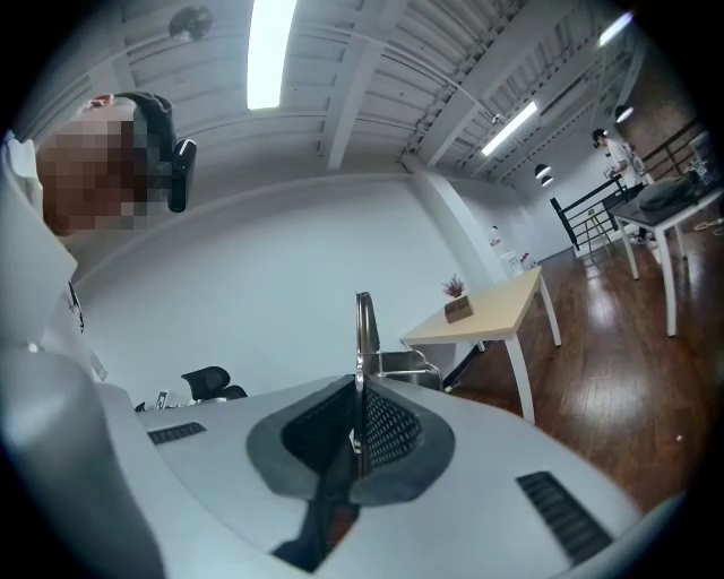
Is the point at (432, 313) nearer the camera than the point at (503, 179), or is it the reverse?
the point at (432, 313)
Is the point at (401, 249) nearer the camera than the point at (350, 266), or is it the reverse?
the point at (350, 266)
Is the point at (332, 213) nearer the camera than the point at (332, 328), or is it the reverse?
the point at (332, 328)
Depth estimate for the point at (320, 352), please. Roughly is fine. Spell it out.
one hundred twenty-six centimetres
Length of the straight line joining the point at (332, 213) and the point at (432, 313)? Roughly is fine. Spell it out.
one hundred forty-seven centimetres
